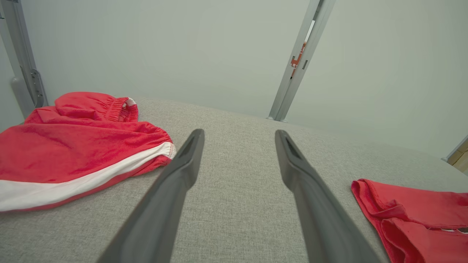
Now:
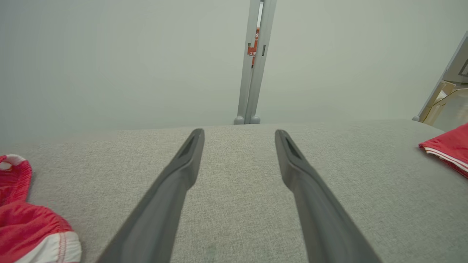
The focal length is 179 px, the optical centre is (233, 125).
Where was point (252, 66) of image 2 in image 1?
[291, 77]
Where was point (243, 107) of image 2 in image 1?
[275, 110]
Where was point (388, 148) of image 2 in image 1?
[394, 165]
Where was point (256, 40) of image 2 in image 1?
[300, 54]
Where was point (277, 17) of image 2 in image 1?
[323, 38]
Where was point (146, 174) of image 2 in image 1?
[207, 132]
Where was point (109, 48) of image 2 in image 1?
[182, 41]
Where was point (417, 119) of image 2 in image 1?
[445, 160]
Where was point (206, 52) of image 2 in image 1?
[256, 57]
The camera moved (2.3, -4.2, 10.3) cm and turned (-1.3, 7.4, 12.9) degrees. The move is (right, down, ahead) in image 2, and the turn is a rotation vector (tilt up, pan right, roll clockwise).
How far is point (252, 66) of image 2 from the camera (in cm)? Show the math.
Same point in image 1: (291, 77)
Lens distortion: small
Corrected for the turn = (291, 77) rotated by (1.3, -7.4, -12.9) degrees = (255, 65)
Shift in x = 255 - 252 = 3 px, too small to triangulate
Depth by eye ~ 61.7 cm
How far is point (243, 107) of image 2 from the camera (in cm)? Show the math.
Same point in image 1: (275, 110)
Lens distortion: small
Corrected for the turn = (275, 110) rotated by (1.3, -7.4, -12.9) degrees = (247, 100)
Shift in y = 100 - 107 = -7 px, too small to triangulate
Depth by eye ~ 68.0 cm
